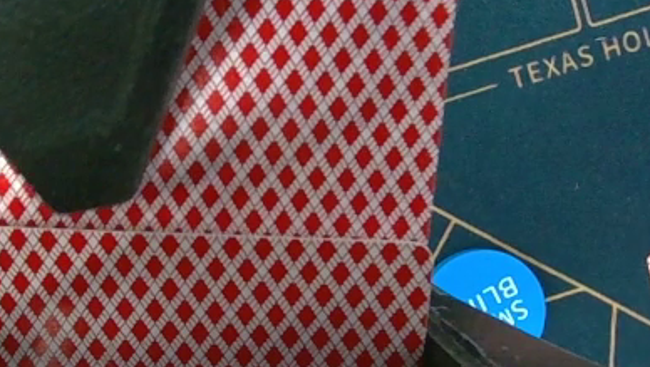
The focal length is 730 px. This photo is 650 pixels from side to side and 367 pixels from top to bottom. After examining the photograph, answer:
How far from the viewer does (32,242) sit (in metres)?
0.090

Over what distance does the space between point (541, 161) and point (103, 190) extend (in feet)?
0.802

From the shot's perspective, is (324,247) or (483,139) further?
(483,139)

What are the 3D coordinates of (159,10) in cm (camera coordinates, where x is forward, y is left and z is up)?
(6.8, 1.6, 1.7)

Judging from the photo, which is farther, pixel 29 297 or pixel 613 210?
pixel 613 210

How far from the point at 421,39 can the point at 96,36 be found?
4.4 cm

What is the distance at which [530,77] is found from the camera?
0.299 metres

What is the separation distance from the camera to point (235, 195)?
9.4 cm

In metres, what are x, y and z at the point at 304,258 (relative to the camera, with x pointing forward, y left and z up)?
(0.097, 0.003, -0.010)

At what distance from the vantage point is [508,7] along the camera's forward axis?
0.968ft

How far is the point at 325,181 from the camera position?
0.315 ft

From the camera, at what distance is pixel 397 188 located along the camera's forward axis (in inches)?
3.86

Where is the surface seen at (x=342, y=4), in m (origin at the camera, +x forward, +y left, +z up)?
(0.094, -0.002, 0.023)

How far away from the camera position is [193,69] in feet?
0.300

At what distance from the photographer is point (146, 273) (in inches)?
3.66

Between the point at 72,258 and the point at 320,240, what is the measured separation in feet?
0.107

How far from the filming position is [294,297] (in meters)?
0.097

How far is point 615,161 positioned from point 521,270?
0.058 meters

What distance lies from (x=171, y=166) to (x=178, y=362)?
0.087 ft

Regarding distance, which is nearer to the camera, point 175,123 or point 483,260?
point 175,123

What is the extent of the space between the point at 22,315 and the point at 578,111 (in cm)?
25.8
